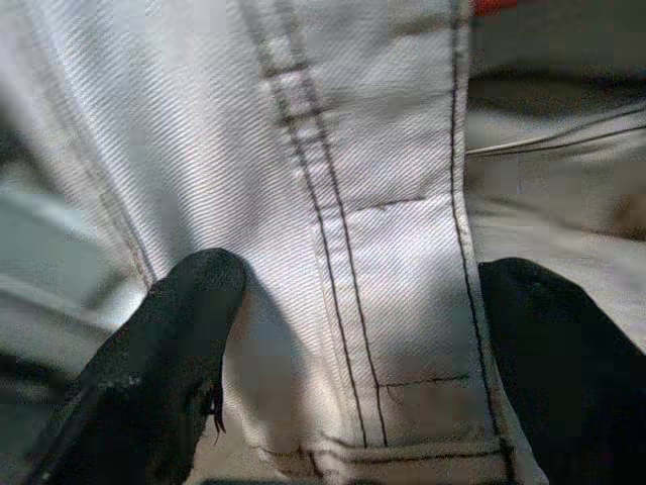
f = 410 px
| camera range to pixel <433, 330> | 3.9 in. |
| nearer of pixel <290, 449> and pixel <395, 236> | Pixel <395, 236>. |
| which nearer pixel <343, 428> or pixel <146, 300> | Pixel <146, 300>. |
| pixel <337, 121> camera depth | 3.2 in. |
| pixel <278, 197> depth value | 3.7 in. |
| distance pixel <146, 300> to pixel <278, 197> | 1.4 in. |
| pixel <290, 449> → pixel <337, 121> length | 3.6 in. |
